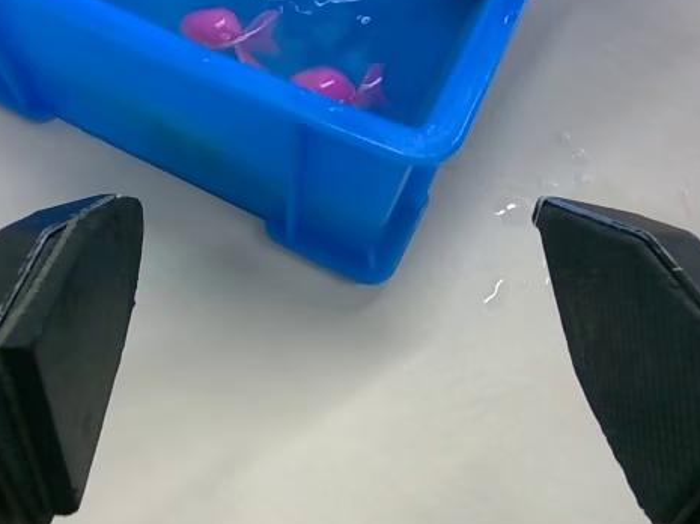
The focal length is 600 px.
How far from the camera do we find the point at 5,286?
6.0cm

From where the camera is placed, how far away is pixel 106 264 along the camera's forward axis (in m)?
0.08

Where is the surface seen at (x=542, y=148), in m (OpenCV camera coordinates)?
(0.084, -0.051, 0.265)

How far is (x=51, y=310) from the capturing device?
5.9 centimetres

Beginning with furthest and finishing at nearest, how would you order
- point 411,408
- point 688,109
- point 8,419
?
point 688,109 → point 411,408 → point 8,419

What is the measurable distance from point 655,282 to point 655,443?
0.063 feet

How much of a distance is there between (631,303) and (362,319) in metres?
0.15

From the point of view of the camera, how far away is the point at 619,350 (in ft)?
0.26

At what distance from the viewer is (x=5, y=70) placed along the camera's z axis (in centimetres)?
20.0

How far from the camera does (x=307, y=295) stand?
218 mm

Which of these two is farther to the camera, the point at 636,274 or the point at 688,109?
the point at 688,109

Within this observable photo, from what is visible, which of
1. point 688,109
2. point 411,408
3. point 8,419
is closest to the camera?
point 8,419

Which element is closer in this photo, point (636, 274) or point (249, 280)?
point (636, 274)

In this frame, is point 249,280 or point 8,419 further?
point 249,280

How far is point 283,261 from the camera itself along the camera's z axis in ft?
0.73

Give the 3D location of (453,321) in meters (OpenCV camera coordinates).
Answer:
(0.038, 0.022, 0.222)

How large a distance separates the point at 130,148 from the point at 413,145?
0.419 feet

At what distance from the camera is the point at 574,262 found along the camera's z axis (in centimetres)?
8.9

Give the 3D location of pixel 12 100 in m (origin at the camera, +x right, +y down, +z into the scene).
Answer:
(-0.132, -0.063, 0.217)

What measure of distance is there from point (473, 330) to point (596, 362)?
139mm

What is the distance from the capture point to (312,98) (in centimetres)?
14.6

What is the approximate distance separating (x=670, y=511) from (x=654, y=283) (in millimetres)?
26
